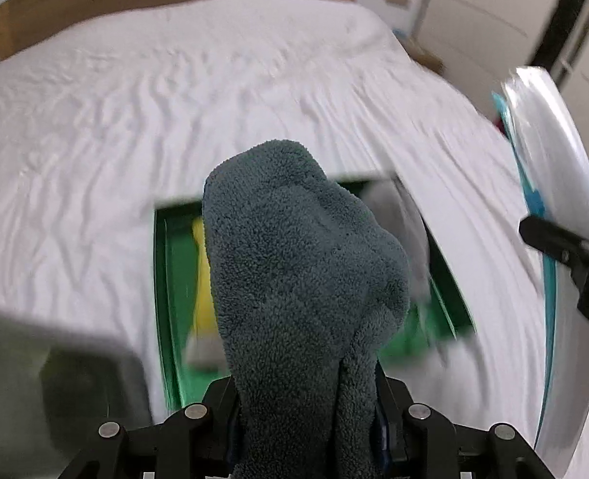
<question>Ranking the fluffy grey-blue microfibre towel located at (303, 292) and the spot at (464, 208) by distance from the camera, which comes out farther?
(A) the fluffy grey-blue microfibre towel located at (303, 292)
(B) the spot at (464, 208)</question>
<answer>B</answer>
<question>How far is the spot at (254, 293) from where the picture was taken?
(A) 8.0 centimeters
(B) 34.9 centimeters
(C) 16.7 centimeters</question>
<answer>A</answer>
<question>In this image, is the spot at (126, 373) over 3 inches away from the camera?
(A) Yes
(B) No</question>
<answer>A</answer>
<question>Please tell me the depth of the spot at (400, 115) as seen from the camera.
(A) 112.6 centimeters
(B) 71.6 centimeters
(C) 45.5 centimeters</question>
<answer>C</answer>
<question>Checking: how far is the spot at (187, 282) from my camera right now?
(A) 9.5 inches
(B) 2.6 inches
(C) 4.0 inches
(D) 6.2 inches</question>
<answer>A</answer>
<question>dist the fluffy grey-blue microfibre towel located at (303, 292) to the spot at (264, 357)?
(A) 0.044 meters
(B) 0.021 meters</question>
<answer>B</answer>
